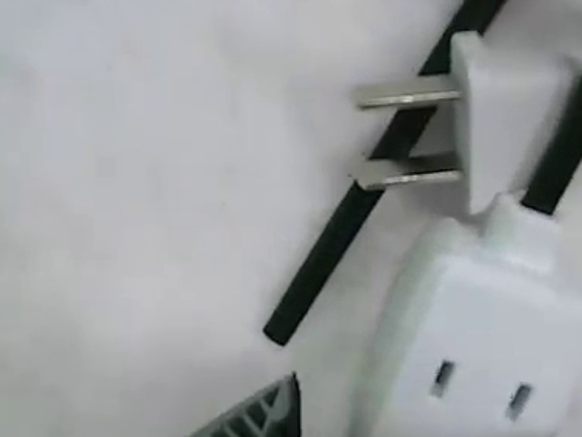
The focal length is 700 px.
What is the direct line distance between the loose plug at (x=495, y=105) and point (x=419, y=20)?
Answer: roughly 1.6 cm
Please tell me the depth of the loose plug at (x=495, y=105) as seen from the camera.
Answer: The depth is 10.0 cm.
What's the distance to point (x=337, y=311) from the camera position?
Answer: Approximately 11.7 cm.
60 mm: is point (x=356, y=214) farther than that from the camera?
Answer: Yes
